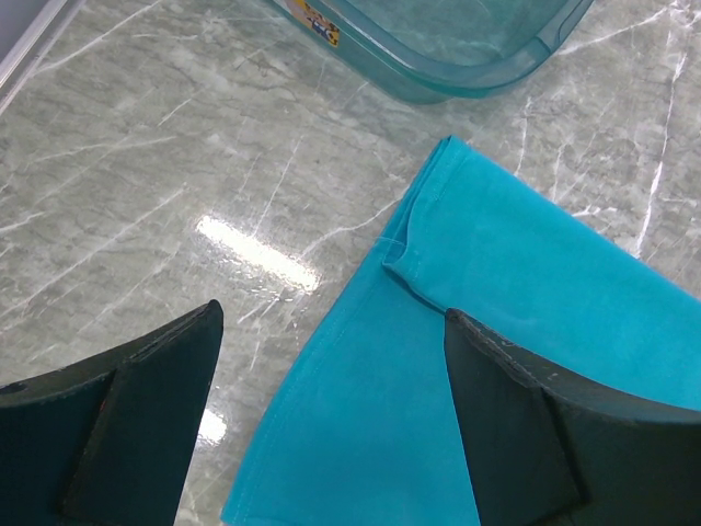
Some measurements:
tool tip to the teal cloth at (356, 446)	18 cm
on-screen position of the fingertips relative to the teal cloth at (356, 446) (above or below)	above
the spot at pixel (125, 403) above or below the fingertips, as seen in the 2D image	below
